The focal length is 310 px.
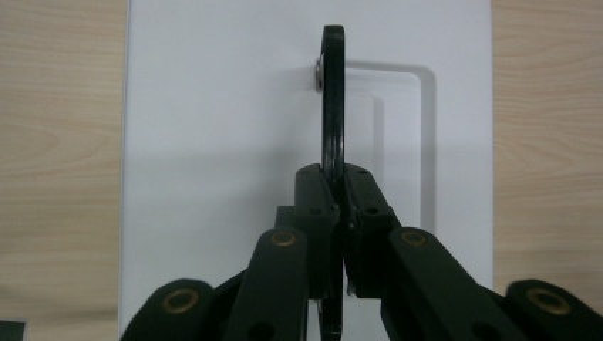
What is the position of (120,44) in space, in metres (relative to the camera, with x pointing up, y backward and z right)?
(0.114, -0.277, -0.164)

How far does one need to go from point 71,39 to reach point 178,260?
23.7 cm

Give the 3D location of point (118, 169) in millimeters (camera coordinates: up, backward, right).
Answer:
(1, -288, -172)

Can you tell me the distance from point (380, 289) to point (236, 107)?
12.3 centimetres

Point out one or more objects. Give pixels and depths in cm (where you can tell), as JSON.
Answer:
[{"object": "small silver rivet", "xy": [317, 70]}, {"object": "thin black metal handle", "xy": [332, 100], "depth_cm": 10.3}]

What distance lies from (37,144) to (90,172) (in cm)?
5.0

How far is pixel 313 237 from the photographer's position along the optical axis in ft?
0.261

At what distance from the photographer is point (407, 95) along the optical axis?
0.603 ft

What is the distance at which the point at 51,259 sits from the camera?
289 millimetres

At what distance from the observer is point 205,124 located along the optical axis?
167 millimetres

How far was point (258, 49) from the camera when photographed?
0.169 m

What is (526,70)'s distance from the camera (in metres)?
0.333

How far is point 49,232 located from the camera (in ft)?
0.938

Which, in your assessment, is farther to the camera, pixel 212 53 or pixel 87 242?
pixel 87 242

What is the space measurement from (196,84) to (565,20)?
1.307ft

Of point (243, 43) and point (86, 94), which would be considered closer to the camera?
point (243, 43)

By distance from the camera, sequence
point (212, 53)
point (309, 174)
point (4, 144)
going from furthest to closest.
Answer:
point (4, 144) → point (212, 53) → point (309, 174)

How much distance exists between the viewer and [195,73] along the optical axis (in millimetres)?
165
